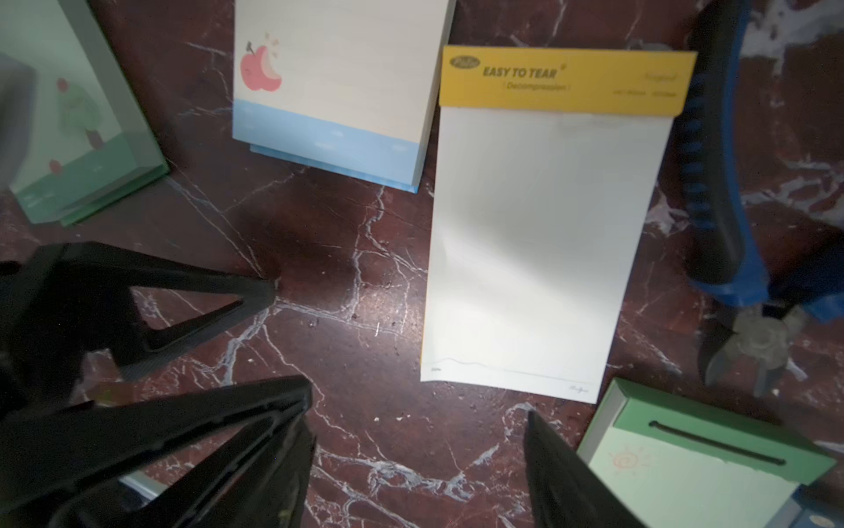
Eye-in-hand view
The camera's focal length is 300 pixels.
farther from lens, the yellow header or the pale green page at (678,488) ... pale green page
